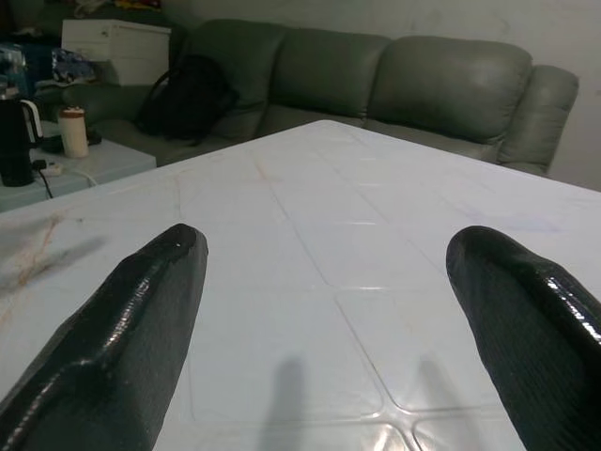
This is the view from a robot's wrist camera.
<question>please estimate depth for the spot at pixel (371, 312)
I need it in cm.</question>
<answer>Judging by eye, the spot at pixel (371, 312) is 28.2 centimeters from the camera.</answer>
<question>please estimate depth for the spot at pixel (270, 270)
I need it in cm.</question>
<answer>Judging by eye, the spot at pixel (270, 270) is 31.8 centimeters from the camera.</answer>
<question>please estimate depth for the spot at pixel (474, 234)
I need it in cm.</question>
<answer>Judging by eye, the spot at pixel (474, 234) is 9.4 centimeters from the camera.</answer>
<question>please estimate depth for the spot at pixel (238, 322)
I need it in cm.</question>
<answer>Judging by eye, the spot at pixel (238, 322) is 25.9 centimeters from the camera.</answer>
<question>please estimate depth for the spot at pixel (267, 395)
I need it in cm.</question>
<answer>Judging by eye, the spot at pixel (267, 395) is 21.1 centimeters from the camera.</answer>
